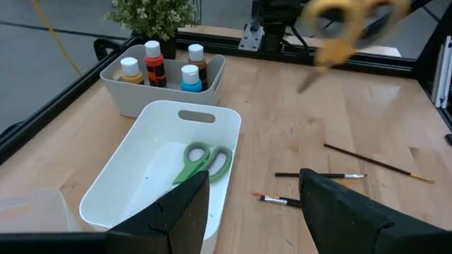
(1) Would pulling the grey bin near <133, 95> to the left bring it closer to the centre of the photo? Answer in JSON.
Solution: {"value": "no"}
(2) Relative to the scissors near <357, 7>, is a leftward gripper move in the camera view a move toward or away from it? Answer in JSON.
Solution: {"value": "away from"}
